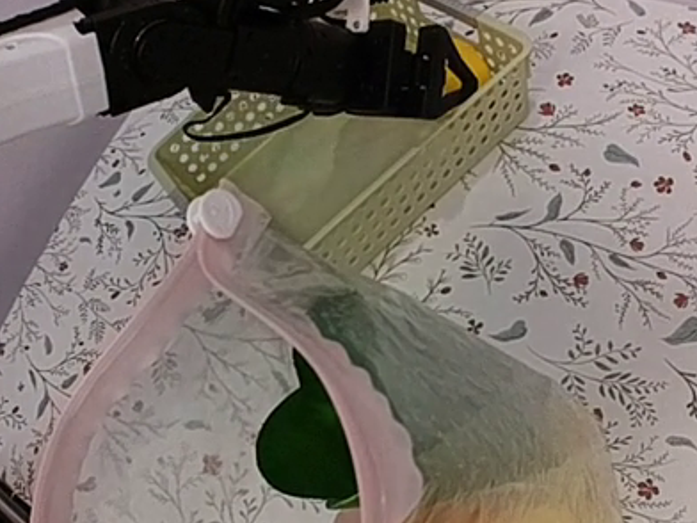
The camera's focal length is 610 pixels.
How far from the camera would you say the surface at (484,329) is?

Approx. 43.8 cm.

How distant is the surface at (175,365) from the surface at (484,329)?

Approx. 26.9 cm.

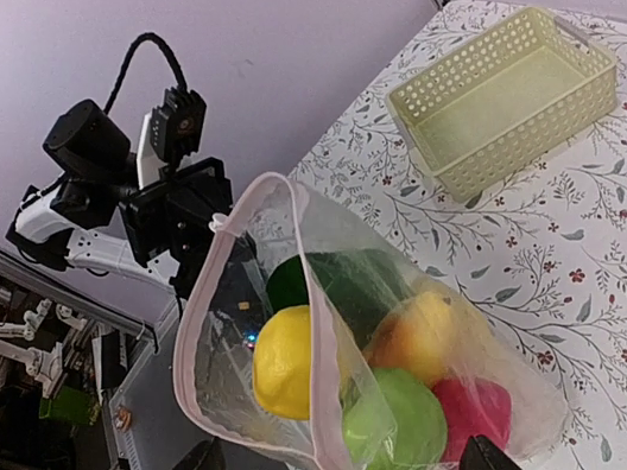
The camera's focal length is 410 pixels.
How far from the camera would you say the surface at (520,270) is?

Approx. 41.8 cm.

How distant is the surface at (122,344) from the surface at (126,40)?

Approx. 67.9 cm.

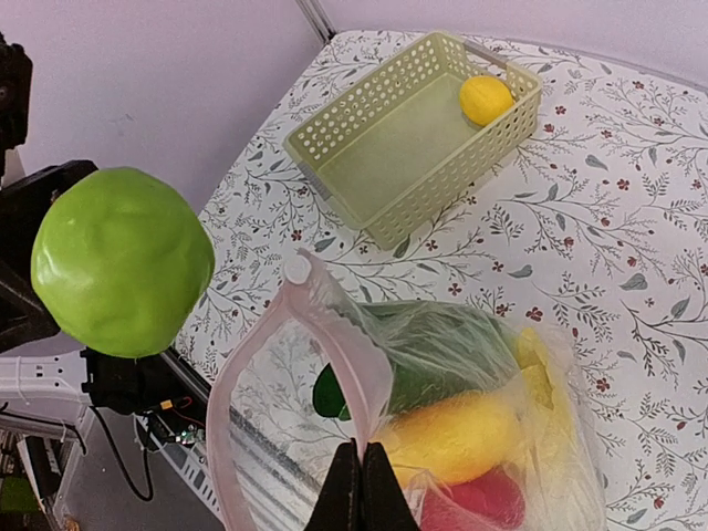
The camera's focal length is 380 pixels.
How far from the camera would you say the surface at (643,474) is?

Approx. 25.1 cm.

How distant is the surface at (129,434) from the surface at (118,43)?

Approx. 63.8 cm.

